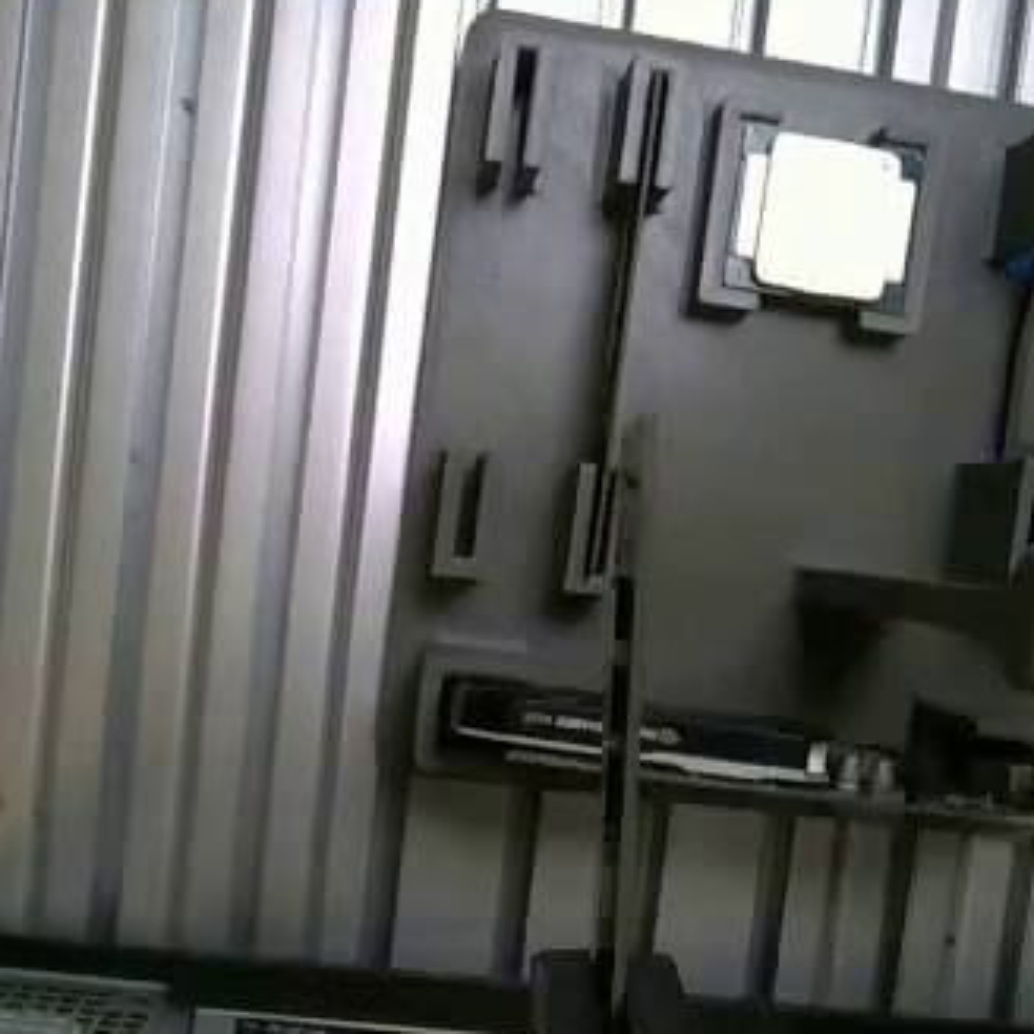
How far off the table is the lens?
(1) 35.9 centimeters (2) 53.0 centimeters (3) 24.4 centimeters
(1)
